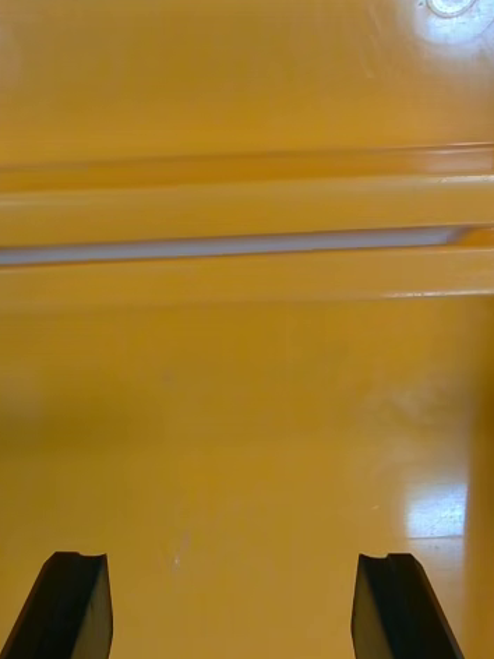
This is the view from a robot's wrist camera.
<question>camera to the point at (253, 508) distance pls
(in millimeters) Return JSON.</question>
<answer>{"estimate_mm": 259}</answer>
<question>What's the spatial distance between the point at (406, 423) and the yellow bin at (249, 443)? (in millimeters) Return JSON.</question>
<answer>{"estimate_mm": 70}</answer>
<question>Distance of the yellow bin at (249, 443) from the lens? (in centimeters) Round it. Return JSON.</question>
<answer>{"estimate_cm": 25}</answer>
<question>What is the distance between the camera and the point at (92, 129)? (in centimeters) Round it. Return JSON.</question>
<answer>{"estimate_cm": 20}</answer>
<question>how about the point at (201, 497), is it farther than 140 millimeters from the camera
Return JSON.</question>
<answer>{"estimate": true}</answer>
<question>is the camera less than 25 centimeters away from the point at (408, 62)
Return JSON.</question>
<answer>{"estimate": true}</answer>
